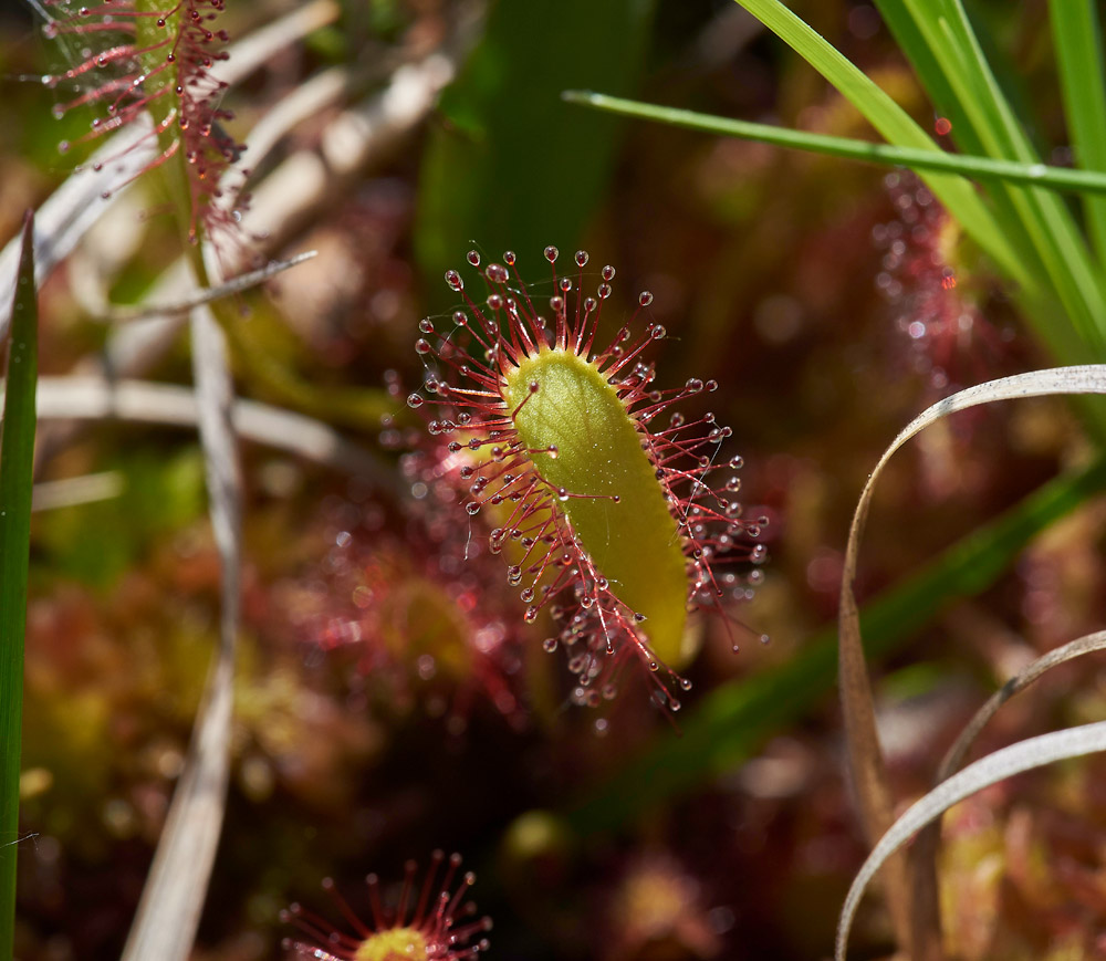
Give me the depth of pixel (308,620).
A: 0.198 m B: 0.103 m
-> B
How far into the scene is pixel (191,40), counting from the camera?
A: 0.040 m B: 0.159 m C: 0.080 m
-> C
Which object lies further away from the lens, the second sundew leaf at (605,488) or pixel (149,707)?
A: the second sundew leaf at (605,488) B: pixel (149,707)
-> B
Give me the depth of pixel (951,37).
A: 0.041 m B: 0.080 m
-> B
